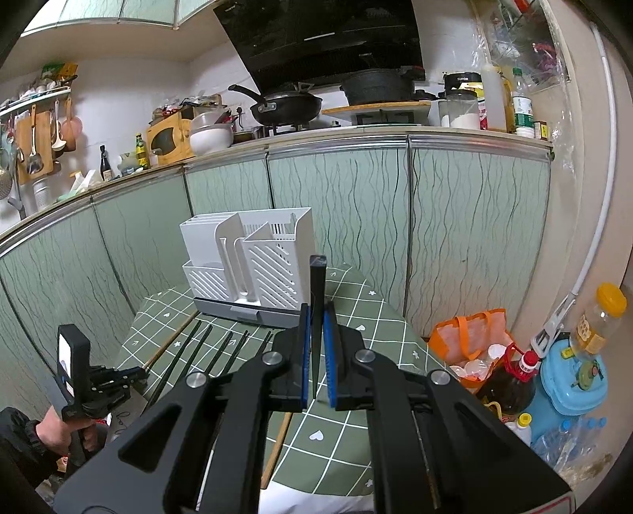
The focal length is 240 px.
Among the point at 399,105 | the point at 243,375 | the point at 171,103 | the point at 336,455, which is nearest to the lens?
the point at 243,375

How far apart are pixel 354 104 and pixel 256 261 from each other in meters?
0.782

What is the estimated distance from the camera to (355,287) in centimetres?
49.4

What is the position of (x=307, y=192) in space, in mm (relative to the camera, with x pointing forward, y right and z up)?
(747, -20, 189)

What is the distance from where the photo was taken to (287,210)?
0.393 metres

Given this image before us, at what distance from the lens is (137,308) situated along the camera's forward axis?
0.759 m

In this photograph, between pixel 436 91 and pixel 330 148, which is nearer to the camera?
pixel 330 148

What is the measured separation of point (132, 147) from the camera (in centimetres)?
106.4

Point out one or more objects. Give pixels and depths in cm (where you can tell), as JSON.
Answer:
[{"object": "black chopstick", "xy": [317, 285], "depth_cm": 10.5}, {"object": "blue tub", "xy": [573, 375]}, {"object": "rack", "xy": [253, 272], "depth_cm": 36.6}, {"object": "orange bag", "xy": [470, 339], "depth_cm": 53.2}]

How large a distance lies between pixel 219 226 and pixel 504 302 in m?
0.836

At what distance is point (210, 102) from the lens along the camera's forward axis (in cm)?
108.8

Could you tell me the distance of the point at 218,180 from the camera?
86.1cm

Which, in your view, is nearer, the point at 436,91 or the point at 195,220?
the point at 195,220

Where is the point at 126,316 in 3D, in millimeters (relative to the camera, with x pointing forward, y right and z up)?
(708, -721, -246)

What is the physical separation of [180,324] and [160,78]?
1691 mm

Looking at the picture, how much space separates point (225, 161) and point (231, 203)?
6.47 inches

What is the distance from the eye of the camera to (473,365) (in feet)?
1.636

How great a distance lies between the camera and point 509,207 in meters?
0.498
